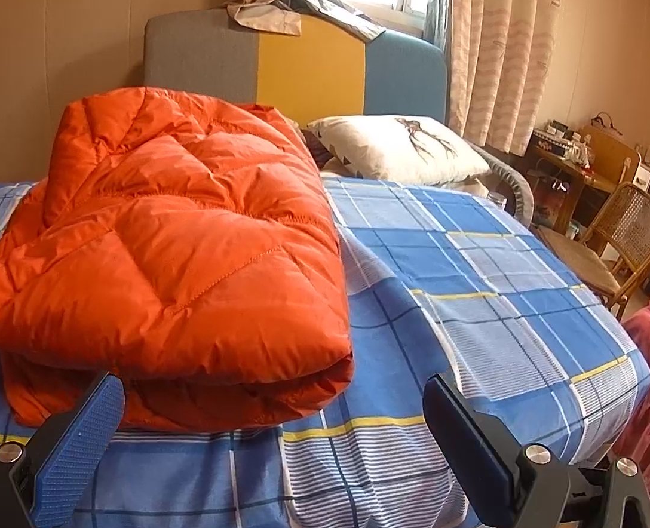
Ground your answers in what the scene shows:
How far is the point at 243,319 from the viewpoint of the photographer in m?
0.168

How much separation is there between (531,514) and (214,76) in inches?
48.79

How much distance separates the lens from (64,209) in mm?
212

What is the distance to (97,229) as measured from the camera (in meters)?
0.189

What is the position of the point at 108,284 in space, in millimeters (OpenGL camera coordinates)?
(-109, -10, -164)

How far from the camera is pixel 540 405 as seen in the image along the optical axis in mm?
298

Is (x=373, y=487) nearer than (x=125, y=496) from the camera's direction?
No

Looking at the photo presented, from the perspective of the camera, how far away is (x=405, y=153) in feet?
3.061

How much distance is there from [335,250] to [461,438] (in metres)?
0.173

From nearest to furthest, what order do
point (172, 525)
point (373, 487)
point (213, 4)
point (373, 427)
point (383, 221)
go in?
point (172, 525) → point (373, 487) → point (373, 427) → point (383, 221) → point (213, 4)

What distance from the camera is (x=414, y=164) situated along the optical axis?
930mm

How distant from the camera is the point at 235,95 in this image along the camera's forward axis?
107.6 cm

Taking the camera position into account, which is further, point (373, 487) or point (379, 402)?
point (379, 402)

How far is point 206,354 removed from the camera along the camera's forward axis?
0.523 ft

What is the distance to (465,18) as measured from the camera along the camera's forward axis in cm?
116.8

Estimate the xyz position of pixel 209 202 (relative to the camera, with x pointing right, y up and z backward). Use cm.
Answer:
(-7.4, 4.0, -23.0)

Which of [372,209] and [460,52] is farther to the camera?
[460,52]

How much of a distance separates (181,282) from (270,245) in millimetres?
55

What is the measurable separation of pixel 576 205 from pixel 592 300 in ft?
4.789

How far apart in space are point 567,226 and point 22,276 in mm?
1928

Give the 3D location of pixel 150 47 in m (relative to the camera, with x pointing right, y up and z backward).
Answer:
(-0.532, 0.707, -0.941)

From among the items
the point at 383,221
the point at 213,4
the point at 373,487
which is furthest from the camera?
the point at 213,4

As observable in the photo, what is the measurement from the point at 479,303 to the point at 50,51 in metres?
1.674
